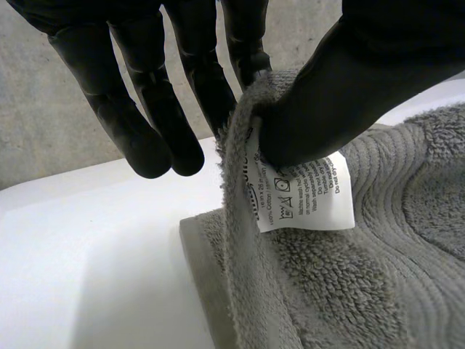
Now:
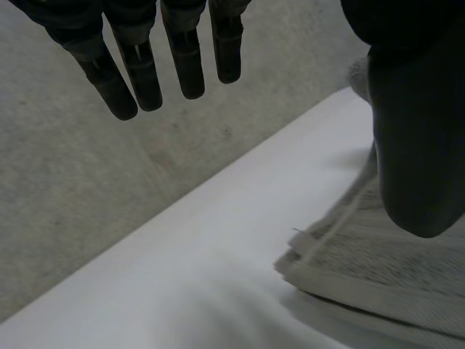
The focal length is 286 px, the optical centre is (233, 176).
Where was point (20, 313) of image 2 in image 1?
[119, 161]
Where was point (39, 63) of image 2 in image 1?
out of view
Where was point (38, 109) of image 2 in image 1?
out of view
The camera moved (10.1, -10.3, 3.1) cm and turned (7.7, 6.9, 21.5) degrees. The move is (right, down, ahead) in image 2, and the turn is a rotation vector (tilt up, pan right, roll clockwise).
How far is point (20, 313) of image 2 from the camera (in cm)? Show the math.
Same point in image 1: (119, 161)
Lens distortion: small
With the camera's turn undone = (119, 161) rotated by (-7.7, -6.9, -21.5) degrees = (86, 252)
Parallax in x = 86 - 20 = 66 px
Pixels from centre = 86 - 233 = -147 px
Depth = (focal length * move right - pixels from centre * move ahead) / parallax = (286 * 10.1 - (-147) * 3.1) / 66 = (2888.6 - (-455.7)) / 66 = 3344.3 / 66 = 50.7 cm
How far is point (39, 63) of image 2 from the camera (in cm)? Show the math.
Same point in image 1: out of view, so can't triangulate
Depth by eye ≈ 52.3 cm
